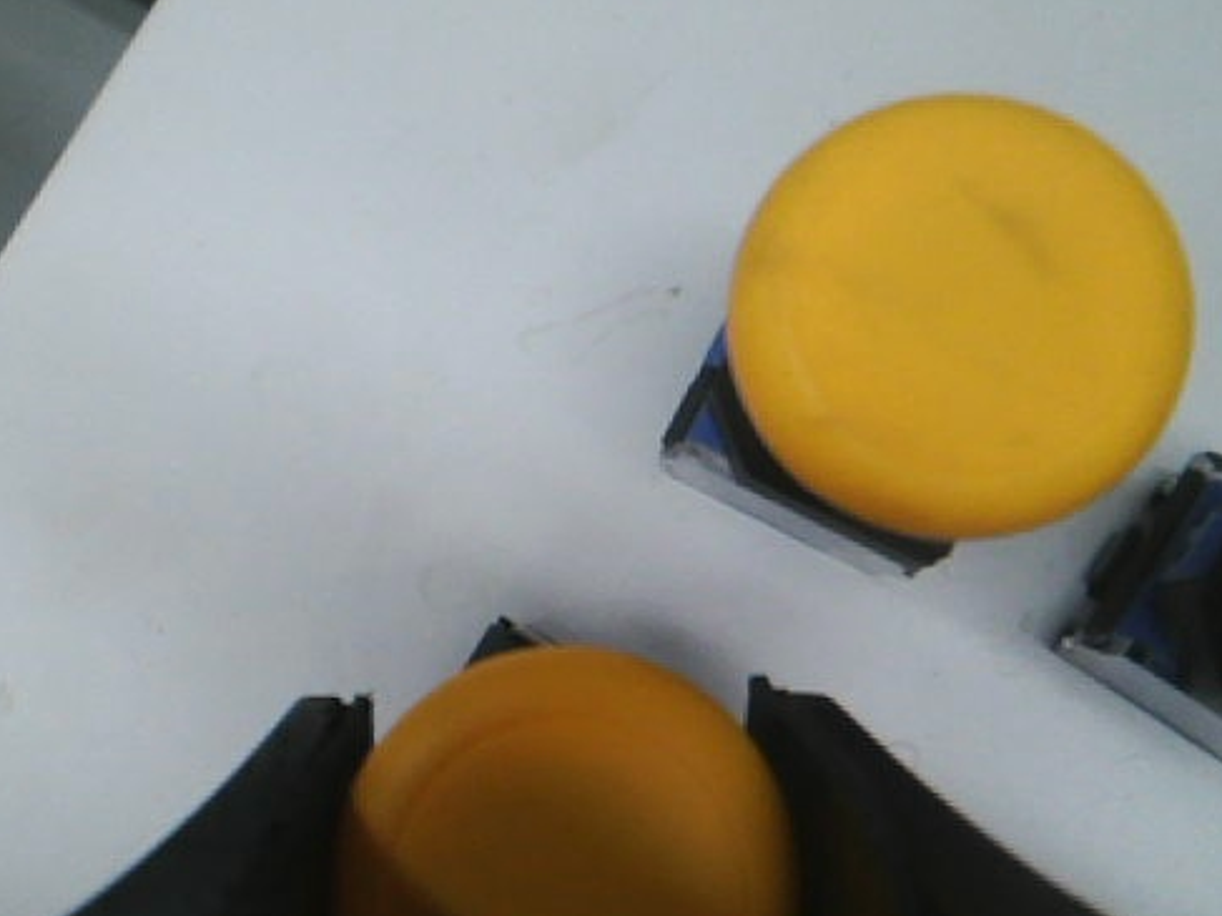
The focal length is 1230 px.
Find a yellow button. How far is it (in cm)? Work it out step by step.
Location: (962, 294)
Opposite edges: (731, 317), (1190, 317)
Size in pixels = 1190 - 731 = 459 px
True size ≈ 3.8 cm
Depth = focal length · true size / size in pixels = 1230 · 3.8 / 459 = 10.2 cm
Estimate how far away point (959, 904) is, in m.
0.08
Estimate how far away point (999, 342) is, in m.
0.10
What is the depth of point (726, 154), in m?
0.18
